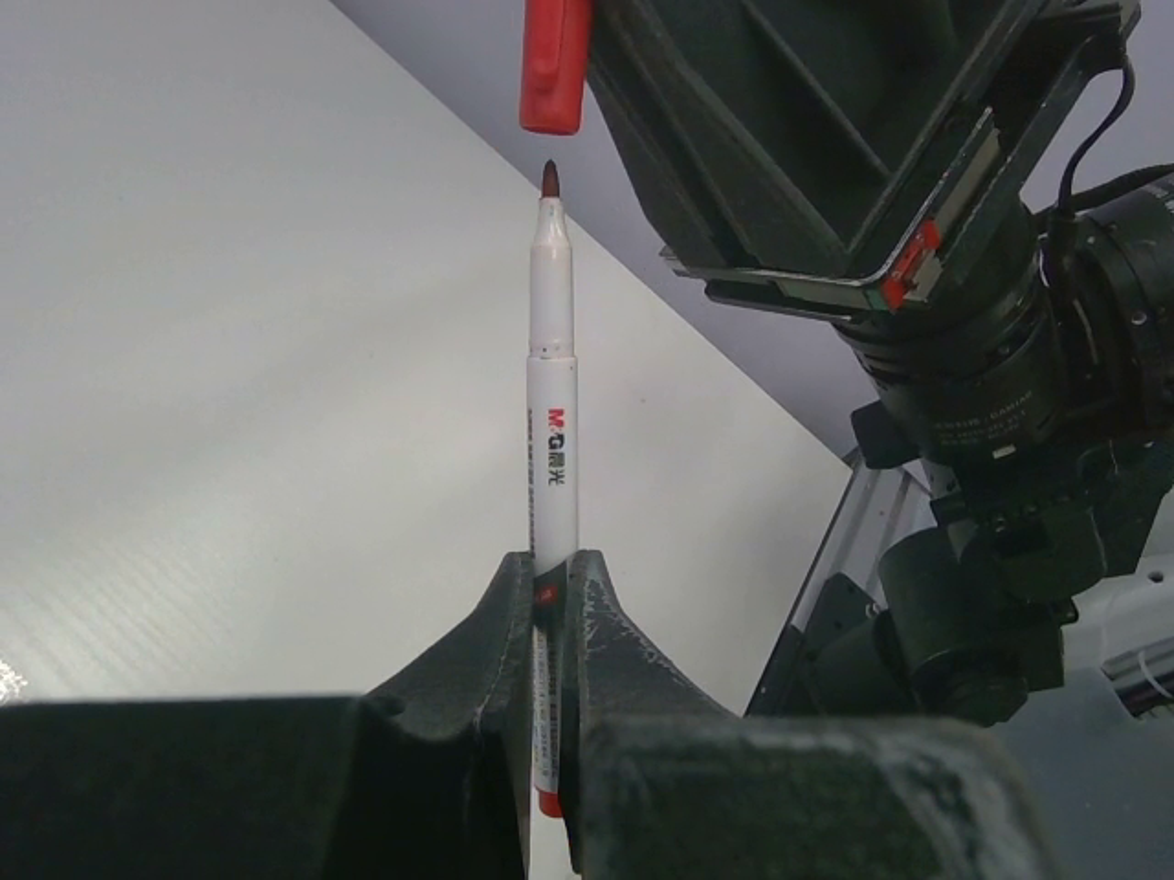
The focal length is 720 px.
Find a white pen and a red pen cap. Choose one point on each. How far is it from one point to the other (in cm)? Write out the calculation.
White pen: at (553, 422), depth ≈ 12.6 cm
Red pen cap: at (554, 68), depth ≈ 12.2 cm
Offset across the image ≈ 6.1 cm
Depth offset = 12.6 − 12.2 = 0.4 cm
Distance = √(offset across the image² + depth offset²) = √(6.1² + 0.4²) = 6.1 cm
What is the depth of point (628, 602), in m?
0.405
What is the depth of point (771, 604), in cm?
46.5
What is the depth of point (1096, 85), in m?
0.478
